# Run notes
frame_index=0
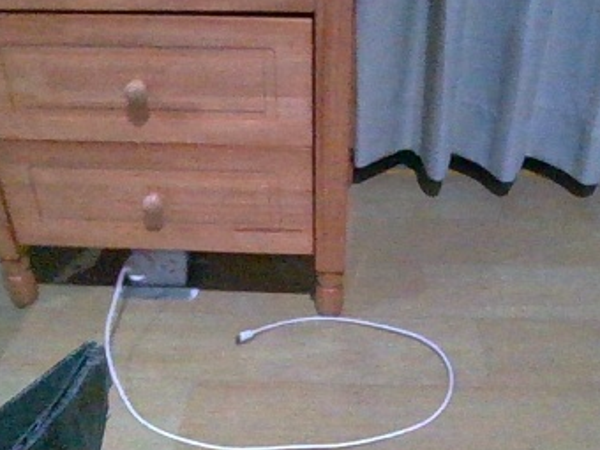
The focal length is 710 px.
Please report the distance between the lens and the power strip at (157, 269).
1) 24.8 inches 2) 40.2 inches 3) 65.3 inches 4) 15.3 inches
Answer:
2) 40.2 inches
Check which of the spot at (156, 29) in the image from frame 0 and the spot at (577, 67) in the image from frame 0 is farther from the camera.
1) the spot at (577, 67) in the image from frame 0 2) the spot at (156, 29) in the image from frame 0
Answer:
1) the spot at (577, 67) in the image from frame 0
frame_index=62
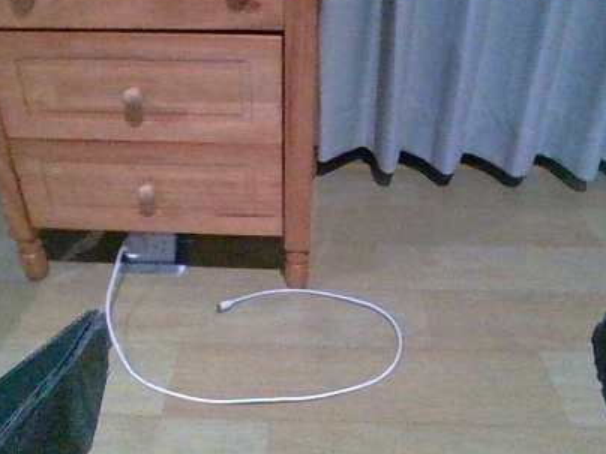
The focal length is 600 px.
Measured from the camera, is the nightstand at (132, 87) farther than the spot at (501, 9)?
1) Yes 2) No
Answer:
2) No
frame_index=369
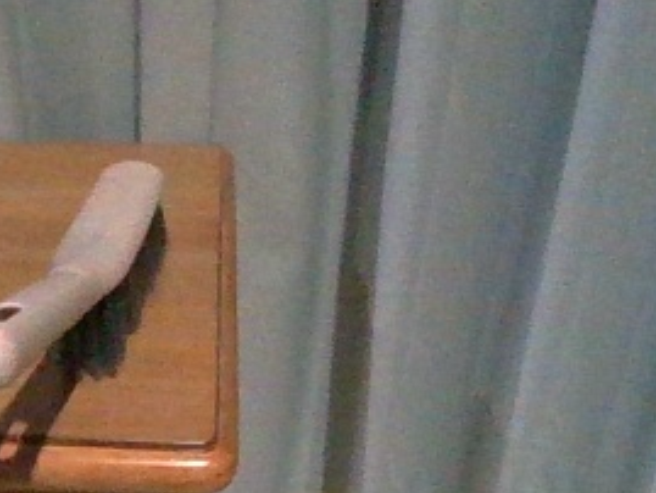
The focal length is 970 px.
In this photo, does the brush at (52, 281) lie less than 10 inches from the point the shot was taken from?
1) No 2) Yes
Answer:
1) No
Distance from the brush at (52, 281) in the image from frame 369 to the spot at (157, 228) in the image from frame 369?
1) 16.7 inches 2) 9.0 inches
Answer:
2) 9.0 inches
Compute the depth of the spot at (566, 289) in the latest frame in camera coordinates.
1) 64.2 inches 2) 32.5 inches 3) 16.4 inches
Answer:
2) 32.5 inches
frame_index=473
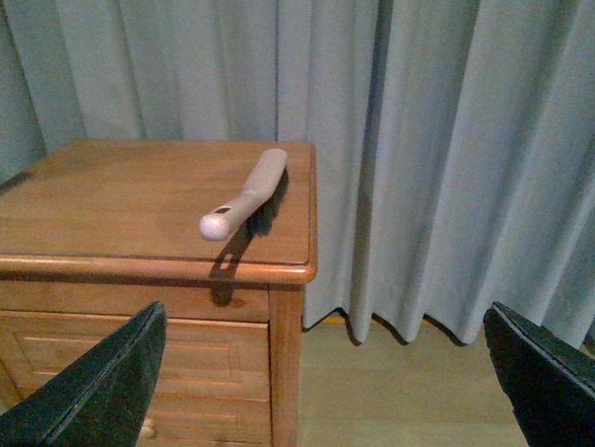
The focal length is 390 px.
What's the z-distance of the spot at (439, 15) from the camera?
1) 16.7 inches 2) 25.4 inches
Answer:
2) 25.4 inches
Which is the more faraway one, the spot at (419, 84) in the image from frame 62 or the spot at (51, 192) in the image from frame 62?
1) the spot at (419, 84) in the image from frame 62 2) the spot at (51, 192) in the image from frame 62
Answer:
1) the spot at (419, 84) in the image from frame 62
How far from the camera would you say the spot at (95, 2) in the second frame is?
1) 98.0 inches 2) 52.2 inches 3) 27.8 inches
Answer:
3) 27.8 inches
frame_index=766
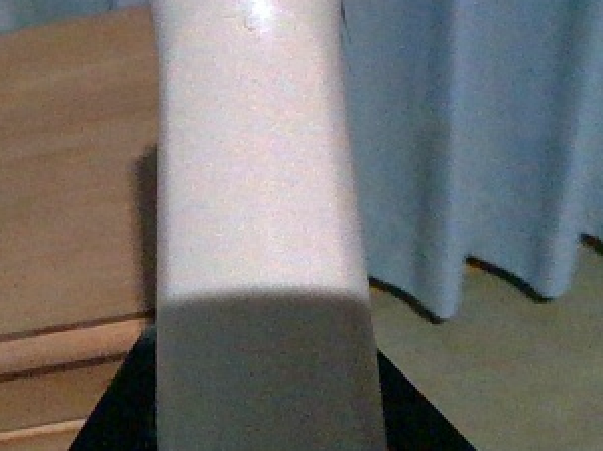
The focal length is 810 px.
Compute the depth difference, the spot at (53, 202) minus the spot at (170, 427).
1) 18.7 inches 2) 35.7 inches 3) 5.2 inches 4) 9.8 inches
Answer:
1) 18.7 inches
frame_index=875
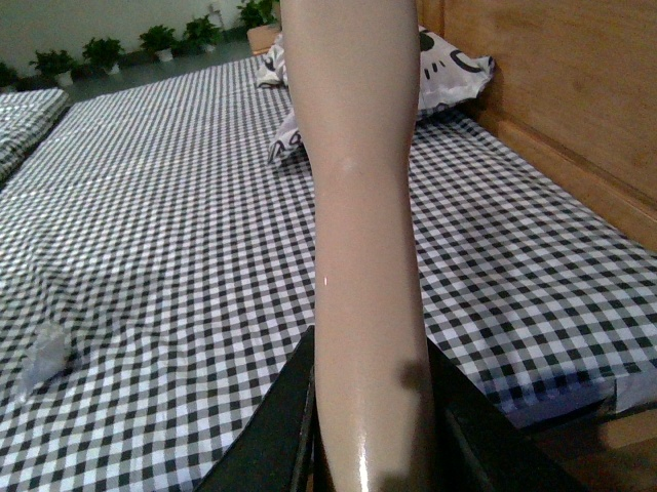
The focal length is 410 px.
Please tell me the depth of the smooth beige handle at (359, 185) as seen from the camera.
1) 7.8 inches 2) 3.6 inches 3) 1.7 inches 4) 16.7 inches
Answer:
2) 3.6 inches
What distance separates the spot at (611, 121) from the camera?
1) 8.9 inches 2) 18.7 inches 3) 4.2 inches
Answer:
2) 18.7 inches
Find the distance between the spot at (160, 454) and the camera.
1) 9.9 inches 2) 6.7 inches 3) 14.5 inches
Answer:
3) 14.5 inches
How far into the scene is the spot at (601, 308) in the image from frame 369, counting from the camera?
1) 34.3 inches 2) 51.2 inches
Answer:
1) 34.3 inches
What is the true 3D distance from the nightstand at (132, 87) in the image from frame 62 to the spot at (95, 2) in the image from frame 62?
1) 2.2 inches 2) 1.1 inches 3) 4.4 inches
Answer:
3) 4.4 inches
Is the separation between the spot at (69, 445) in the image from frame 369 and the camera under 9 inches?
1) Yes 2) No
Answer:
2) No
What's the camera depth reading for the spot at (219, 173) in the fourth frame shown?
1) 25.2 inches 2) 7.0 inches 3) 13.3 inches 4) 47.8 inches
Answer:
1) 25.2 inches
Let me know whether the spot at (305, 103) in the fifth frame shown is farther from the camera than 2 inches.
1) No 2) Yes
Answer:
2) Yes
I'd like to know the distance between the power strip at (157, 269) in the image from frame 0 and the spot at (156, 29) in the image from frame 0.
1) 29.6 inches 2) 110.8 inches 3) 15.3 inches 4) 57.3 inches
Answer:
3) 15.3 inches
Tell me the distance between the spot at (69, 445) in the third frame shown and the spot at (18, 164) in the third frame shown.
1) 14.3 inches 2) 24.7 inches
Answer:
1) 14.3 inches
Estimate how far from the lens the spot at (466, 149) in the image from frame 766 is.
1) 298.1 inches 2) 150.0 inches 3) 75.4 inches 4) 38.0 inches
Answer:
4) 38.0 inches
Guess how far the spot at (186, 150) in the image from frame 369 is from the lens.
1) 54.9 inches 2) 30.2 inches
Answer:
2) 30.2 inches
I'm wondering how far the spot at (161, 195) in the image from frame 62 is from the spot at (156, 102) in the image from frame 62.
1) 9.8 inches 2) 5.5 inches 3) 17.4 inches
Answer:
2) 5.5 inches
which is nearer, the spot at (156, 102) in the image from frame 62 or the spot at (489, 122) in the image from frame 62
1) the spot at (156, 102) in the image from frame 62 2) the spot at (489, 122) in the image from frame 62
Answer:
1) the spot at (156, 102) in the image from frame 62
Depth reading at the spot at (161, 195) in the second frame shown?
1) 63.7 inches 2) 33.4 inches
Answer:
2) 33.4 inches
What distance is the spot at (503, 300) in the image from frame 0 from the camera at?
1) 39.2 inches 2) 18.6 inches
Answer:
1) 39.2 inches
